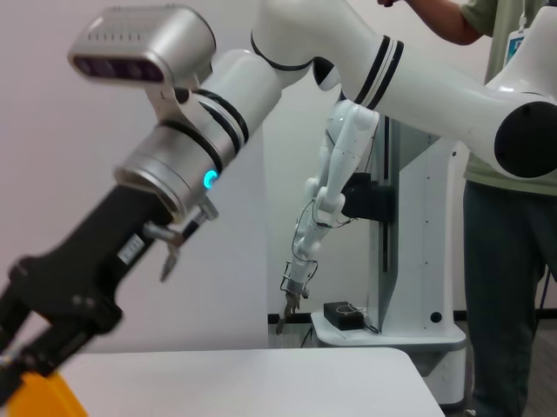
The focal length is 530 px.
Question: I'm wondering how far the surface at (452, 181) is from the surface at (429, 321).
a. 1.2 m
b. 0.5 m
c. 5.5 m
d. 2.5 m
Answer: b. 0.5 m

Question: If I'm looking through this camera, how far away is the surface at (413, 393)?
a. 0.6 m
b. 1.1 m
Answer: a. 0.6 m

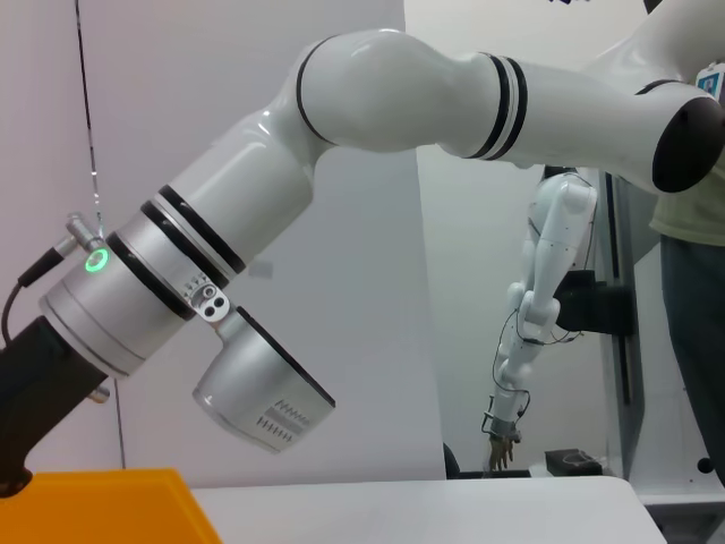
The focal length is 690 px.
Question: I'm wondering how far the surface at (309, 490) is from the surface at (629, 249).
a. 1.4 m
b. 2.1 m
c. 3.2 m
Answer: a. 1.4 m

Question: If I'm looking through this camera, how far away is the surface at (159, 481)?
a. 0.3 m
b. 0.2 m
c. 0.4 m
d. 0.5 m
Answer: d. 0.5 m

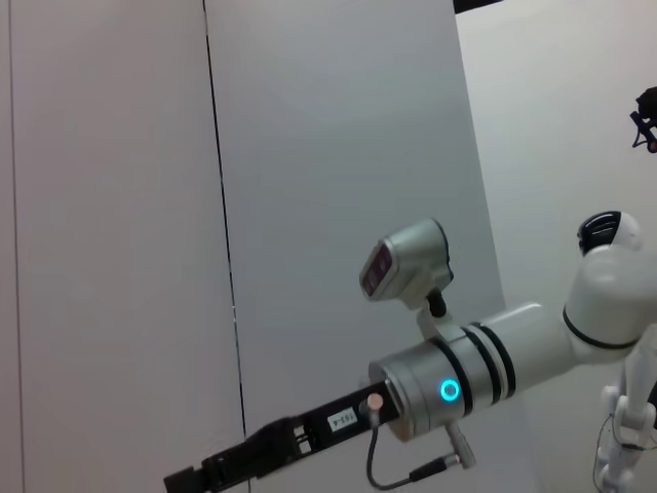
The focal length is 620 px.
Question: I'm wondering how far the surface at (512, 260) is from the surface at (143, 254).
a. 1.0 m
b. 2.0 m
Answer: b. 2.0 m

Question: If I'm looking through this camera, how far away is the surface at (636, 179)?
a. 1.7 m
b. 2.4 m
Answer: b. 2.4 m

